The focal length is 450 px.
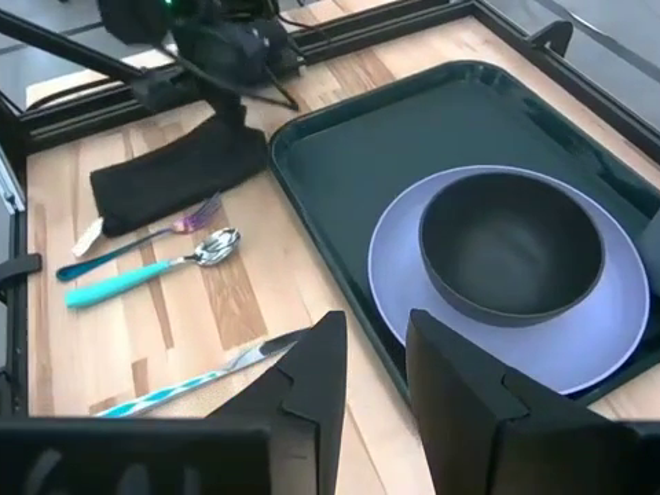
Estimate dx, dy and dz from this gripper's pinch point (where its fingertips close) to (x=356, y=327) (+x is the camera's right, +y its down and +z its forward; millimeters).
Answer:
(15, 58, 322)

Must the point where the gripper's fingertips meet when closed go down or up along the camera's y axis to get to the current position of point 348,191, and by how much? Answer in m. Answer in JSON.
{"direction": "up", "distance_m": 0.085}

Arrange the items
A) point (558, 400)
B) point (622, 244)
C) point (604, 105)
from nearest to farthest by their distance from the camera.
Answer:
point (558, 400) → point (622, 244) → point (604, 105)

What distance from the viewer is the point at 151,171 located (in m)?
0.574

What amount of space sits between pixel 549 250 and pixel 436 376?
375mm

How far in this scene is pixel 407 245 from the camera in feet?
1.505

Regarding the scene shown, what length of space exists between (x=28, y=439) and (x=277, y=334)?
15.98 inches

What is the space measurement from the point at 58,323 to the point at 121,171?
8.33 inches

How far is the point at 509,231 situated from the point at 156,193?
406mm

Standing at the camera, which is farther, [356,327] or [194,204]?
[194,204]

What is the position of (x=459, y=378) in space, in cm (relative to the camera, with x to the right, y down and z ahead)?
(2.0, 2.1, 7.0)

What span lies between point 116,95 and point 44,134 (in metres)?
0.113

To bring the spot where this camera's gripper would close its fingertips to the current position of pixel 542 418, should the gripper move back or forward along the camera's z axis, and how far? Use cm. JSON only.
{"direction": "back", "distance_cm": 5.1}

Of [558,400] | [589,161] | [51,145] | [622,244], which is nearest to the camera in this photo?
[558,400]

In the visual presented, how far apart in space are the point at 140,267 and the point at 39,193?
0.220 m

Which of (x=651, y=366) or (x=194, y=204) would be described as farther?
(x=194, y=204)

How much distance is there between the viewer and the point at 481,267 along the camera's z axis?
0.427 metres

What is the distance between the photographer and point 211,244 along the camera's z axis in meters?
0.495

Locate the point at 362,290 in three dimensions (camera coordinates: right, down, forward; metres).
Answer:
(0.032, 0.043, 0.448)

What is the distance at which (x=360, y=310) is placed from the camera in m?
0.420

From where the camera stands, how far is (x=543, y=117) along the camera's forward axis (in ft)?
1.833

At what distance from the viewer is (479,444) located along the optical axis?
6.4cm

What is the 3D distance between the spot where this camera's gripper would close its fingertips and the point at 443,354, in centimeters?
3.1

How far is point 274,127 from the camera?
2.027 ft

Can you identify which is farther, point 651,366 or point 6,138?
point 6,138

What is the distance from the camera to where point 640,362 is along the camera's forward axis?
0.366 m

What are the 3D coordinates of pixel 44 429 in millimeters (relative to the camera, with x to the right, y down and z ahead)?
(-23, 14, 35)
